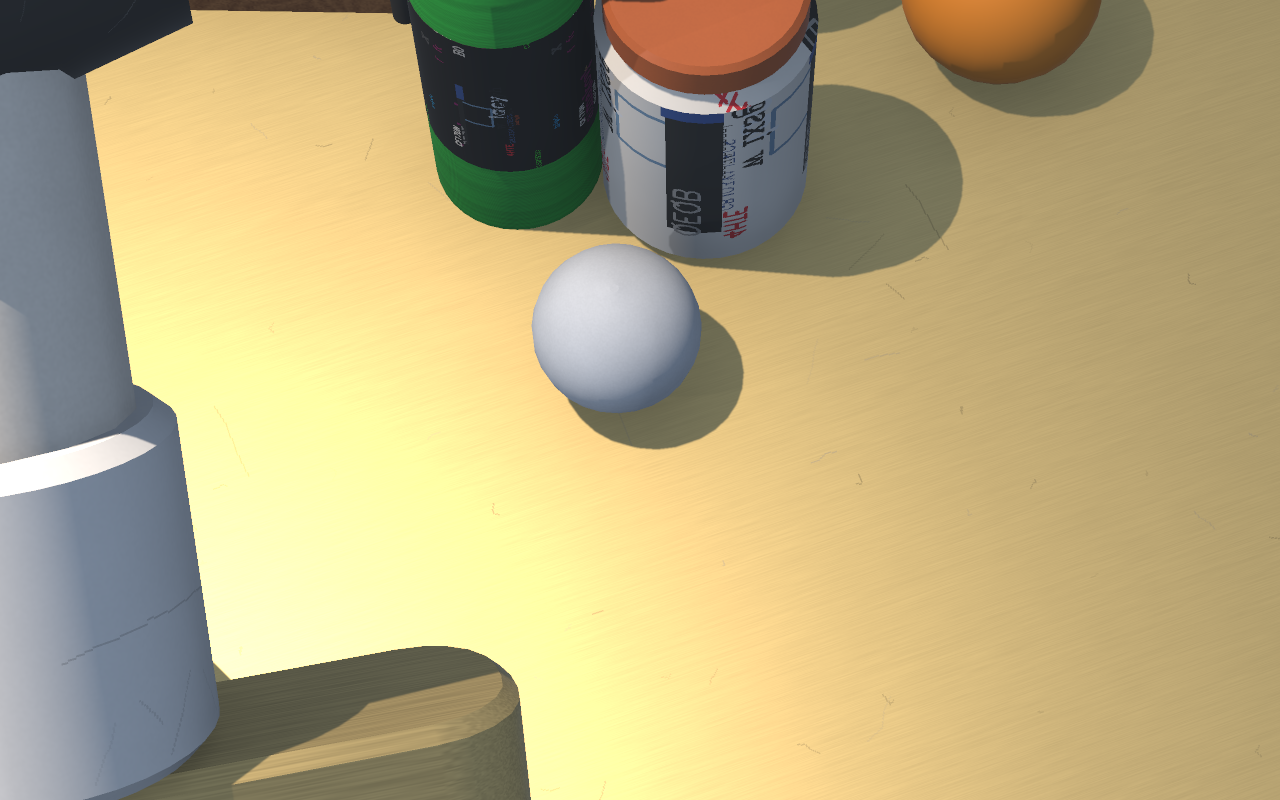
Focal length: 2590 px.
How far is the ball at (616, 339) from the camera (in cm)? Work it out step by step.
Actual size ≈ 5.6 cm
Edge pixels: (616, 243), (616, 412)
Size in the image = 412 - 243 = 169 px
Distance = focal length * actual size / size in the image = 2590 * 5.6 / 169 = 85.8 cm
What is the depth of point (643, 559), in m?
0.860
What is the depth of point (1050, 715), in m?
0.834
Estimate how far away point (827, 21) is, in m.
0.951
